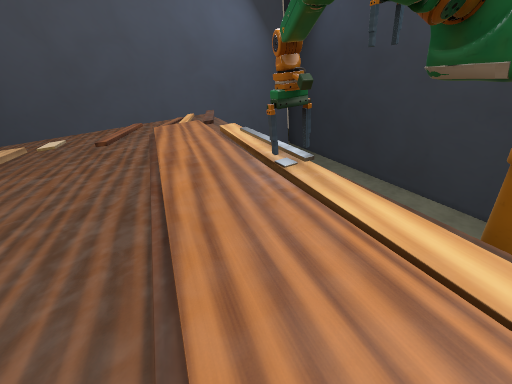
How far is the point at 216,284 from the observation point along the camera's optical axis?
0.265 metres

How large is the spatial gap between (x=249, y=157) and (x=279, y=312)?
0.479m

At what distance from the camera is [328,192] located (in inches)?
17.43

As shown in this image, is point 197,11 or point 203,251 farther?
point 197,11

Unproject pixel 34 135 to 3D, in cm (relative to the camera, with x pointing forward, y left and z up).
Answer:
(234.2, 220.3, 56.2)

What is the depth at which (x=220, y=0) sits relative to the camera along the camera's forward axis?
2.511 meters

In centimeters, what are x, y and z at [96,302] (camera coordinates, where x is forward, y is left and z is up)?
(30.4, 20.6, -14.2)

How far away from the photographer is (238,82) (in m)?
2.899

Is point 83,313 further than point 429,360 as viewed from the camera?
Yes

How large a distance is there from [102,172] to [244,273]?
0.731 m

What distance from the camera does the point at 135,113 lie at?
102.49 inches

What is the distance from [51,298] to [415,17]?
230.2 centimetres

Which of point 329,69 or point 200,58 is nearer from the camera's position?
point 329,69

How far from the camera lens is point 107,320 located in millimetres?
278

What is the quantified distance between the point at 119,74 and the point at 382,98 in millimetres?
2544

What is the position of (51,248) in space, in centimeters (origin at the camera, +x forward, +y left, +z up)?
(42.2, 36.7, -10.1)

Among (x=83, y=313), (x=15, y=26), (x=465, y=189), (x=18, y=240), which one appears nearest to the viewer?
(x=83, y=313)

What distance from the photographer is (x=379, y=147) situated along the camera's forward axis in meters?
2.152

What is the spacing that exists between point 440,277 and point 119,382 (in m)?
0.339

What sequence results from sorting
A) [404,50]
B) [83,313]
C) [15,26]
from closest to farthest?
[83,313] → [404,50] → [15,26]

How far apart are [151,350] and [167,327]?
0.97 inches

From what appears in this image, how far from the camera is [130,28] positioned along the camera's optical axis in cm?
231.4

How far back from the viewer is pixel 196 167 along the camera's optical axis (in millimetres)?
626
